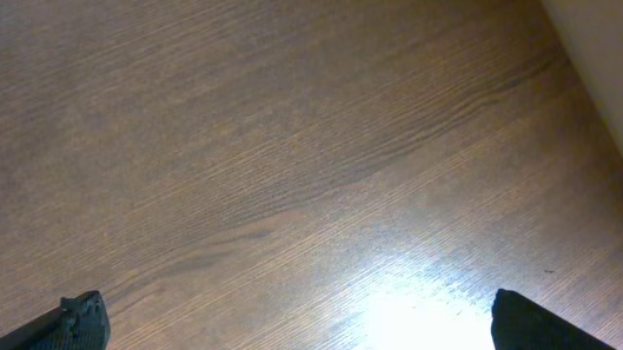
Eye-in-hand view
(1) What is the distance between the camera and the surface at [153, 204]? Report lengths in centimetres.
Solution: 30.9 cm
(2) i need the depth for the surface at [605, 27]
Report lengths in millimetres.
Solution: 388 mm
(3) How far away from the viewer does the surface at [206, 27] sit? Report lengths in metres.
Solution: 0.335 m
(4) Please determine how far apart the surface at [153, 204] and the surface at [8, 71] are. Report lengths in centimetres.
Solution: 15.9 cm
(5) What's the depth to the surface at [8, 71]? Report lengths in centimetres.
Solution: 29.3 cm
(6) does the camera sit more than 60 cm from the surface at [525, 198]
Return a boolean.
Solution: false
